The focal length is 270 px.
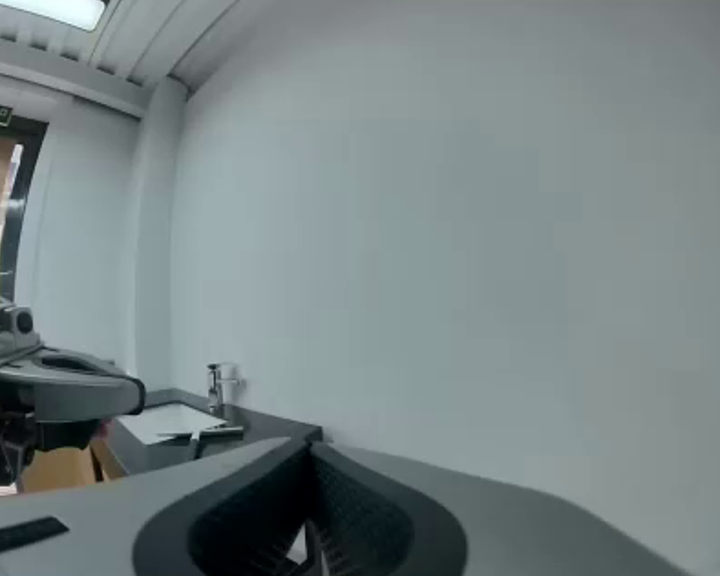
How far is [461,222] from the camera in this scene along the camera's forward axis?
0.610 m

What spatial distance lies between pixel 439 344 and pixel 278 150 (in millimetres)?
851

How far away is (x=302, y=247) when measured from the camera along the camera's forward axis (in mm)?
843

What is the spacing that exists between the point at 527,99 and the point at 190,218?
140.4cm

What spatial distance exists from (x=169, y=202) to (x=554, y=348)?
1.732m

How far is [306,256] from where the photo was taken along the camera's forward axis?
834mm

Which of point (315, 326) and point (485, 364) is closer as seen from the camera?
point (485, 364)

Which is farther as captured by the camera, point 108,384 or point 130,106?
point 130,106

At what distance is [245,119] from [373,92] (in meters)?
0.645

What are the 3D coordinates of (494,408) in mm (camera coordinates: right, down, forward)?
(292, 251, 539)

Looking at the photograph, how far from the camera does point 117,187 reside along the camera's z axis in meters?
1.248

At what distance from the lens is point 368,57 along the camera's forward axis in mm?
761

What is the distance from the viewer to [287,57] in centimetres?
96.0

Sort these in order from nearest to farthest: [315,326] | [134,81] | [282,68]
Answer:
1. [315,326]
2. [282,68]
3. [134,81]

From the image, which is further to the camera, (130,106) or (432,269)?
(130,106)

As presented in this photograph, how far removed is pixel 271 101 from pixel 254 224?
1.747ft

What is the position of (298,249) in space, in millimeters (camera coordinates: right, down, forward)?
(-191, -123, 850)

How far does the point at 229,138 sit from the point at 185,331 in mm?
949

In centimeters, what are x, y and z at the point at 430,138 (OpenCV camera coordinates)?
(18.3, -37.6, 65.6)

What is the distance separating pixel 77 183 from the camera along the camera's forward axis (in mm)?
1043

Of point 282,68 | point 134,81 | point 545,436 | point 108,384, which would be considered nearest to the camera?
point 108,384

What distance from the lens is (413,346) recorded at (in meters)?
0.647

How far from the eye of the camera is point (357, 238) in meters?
0.747
